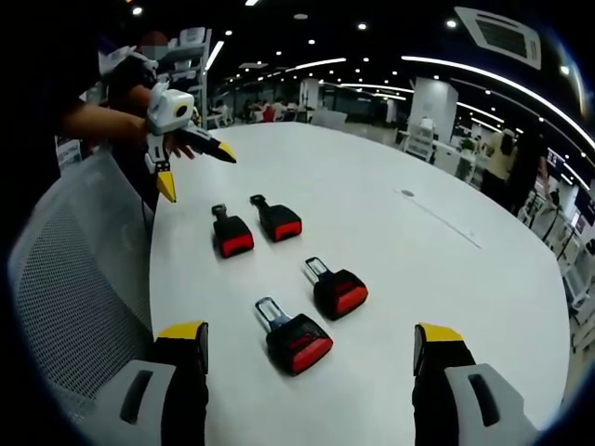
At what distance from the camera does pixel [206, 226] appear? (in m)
Approx. 0.324 m
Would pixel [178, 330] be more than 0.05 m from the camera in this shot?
Yep
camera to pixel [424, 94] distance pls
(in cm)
Approx. 363.5 cm
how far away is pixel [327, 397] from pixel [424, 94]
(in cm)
Approx. 612.0 cm
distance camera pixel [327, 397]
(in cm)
Approx. 13.3 cm
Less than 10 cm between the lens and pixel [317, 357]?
Nope
